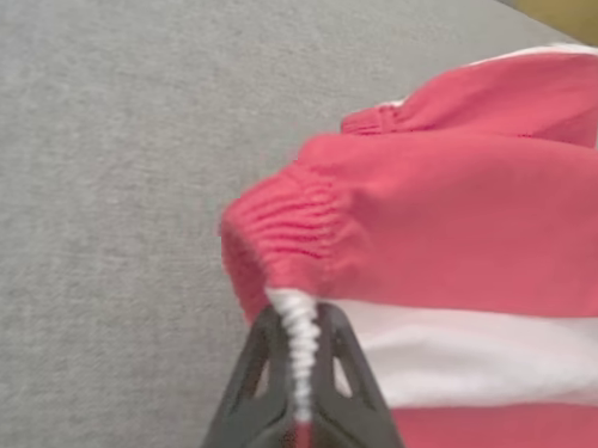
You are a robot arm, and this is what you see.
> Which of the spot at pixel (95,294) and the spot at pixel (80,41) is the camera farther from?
spot at pixel (80,41)
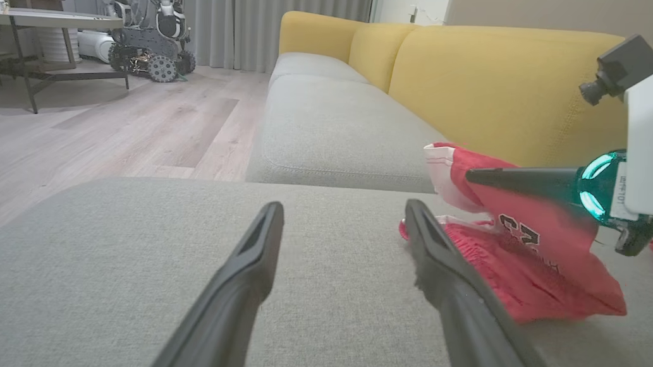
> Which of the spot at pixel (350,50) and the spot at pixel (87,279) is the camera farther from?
spot at pixel (350,50)
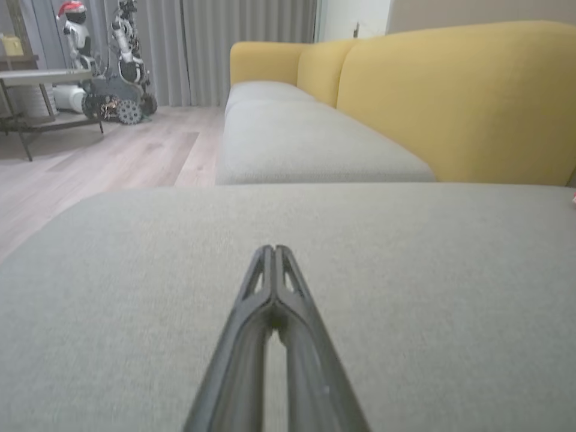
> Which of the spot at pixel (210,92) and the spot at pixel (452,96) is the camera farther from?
spot at pixel (210,92)
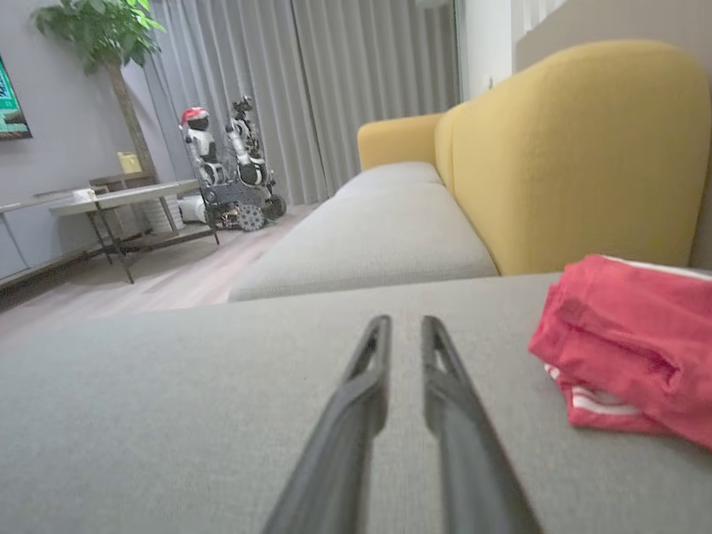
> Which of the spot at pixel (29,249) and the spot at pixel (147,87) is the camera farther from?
spot at pixel (147,87)
